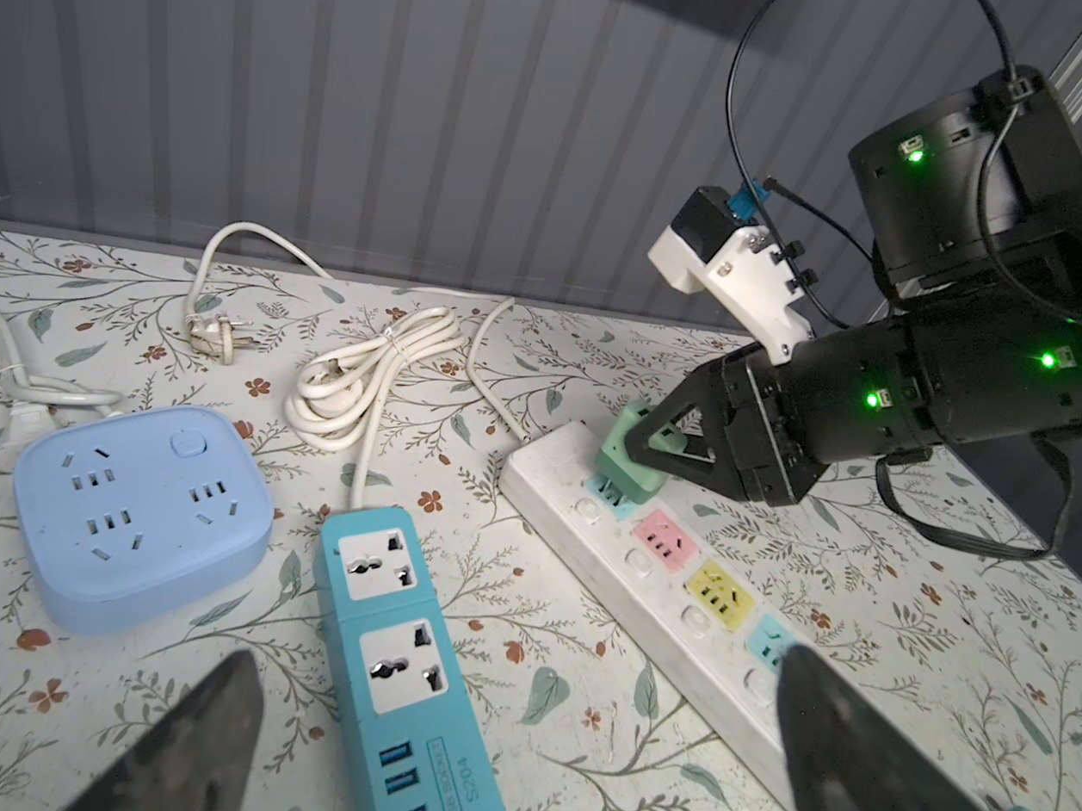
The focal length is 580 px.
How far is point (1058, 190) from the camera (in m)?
0.207
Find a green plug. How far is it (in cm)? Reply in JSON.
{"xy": [640, 481], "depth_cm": 36.1}
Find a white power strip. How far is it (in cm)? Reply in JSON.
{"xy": [698, 617], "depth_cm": 32.7}
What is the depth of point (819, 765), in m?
0.081
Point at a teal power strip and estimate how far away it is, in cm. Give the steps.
Position in the image: (428, 804)
Endpoints: (342, 706), (463, 681)
Size in the image = √((463 - 342)² + (706 - 681)²) = 124 px
True size ≈ 5.2 cm
Depth = focal length × true size / size in the image = 580 × 5.2 / 124 = 24.3 cm
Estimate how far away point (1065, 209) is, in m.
0.206
